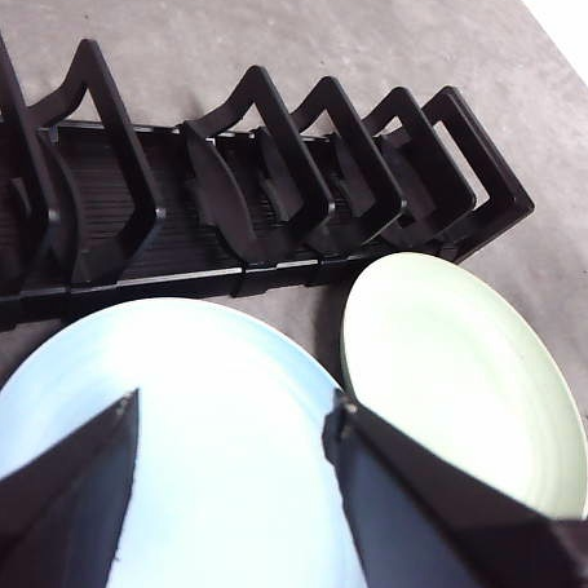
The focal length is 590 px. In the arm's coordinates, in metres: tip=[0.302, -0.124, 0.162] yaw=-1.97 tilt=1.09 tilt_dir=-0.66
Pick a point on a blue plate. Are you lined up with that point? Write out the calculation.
Blue plate: pixel (189, 357)
Where the gripper would land if lowered vertically: (65, 583)
Error right in the picture ≈ 0.041 m
Error up in the picture ≈ 0.108 m
Picture right, in the arm's axes = (cos(yaw), sin(yaw)) = (cos(-1.97), sin(-1.97)) = (-0.389, -0.921)
Picture up, in the arm's axes = (-sin(yaw), cos(yaw)) = (0.921, -0.389)
Move = error right · picture right + error up · picture up = 0.041 · (-0.389, -0.921) + 0.108 · (0.921, -0.389) = (0.084, -0.080) m
Goal = tip + move = (0.302, -0.124) + (0.084, -0.080) = (0.386, -0.204) m
Distance to move = √(0.084² + (-0.080)²) = 0.116 m
Lined up (within 0.02 m)? 0.116 ≥ 0.02, so no
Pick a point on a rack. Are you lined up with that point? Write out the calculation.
Rack: pixel (136, 213)
Where the gripper would land if lowered vertically: (65, 583)
Error right in the picture ≈ -0.011 m (measured in the arm's xy plane; from this camera angle, the point appears right of the landing spot)
Error up in the picture ≈ 0.133 m
Picture right, in the arm's axes = (cos(yaw), sin(yaw)) = (cos(-1.97), sin(-1.97)) = (-0.389, -0.921)
Picture up, in the arm's axes = (-sin(yaw), cos(yaw)) = (0.921, -0.389)
Move = error right · picture right + error up · picture up = -0.011 · (-0.389, -0.921) + 0.133 · (0.921, -0.389) = (0.127, -0.042) m
Goal = tip + move = (0.302, -0.124) + (0.127, -0.042) = (0.429, -0.166) m
Distance to move = √(0.127² + (-0.042)²) = 0.134 m
Lined up (within 0.02 m)? 0.134 ≥ 0.02, so no
